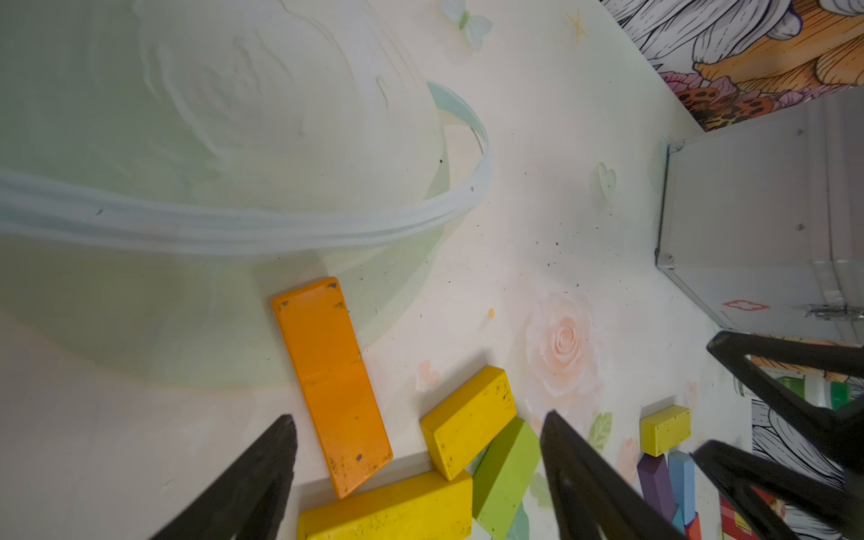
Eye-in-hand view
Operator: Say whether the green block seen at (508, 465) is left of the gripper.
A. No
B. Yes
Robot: A. No
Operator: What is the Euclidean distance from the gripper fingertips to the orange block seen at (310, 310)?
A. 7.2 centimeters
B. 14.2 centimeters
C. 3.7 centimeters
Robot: A. 7.2 centimeters
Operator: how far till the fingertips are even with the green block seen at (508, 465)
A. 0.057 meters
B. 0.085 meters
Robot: A. 0.057 meters
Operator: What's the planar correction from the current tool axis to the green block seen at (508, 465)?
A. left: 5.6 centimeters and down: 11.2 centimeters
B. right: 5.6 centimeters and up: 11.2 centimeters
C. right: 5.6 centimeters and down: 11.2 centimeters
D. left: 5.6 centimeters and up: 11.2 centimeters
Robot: C. right: 5.6 centimeters and down: 11.2 centimeters
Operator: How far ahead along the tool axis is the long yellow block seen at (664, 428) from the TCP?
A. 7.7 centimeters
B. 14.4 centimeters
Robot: B. 14.4 centimeters
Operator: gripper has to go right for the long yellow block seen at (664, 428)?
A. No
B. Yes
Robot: B. Yes
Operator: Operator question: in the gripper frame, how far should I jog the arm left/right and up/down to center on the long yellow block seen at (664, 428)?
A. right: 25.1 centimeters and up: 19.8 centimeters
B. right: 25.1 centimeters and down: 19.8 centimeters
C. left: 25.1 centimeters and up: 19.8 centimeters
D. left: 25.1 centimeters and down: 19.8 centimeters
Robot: B. right: 25.1 centimeters and down: 19.8 centimeters
